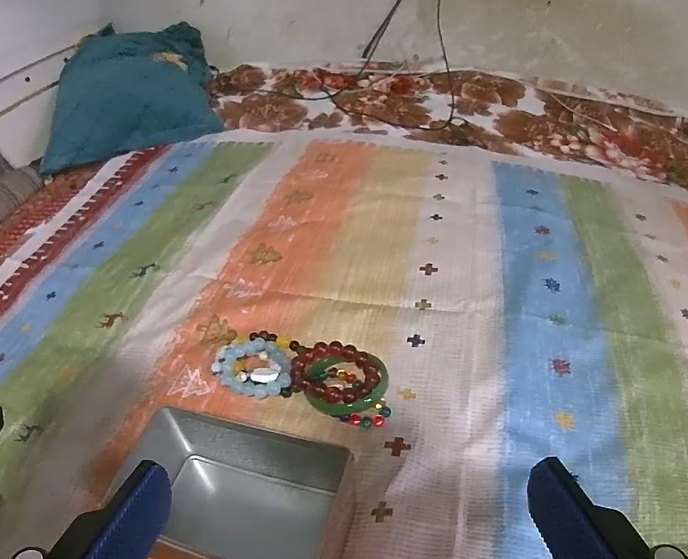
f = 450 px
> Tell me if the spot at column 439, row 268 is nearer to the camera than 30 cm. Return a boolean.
false
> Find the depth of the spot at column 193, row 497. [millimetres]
around 285 mm
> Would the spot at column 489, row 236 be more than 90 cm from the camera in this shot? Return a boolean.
false
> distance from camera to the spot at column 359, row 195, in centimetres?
around 62.3 cm
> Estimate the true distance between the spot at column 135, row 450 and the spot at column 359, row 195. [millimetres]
around 458 mm
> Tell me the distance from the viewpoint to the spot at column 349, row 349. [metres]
around 0.397 m
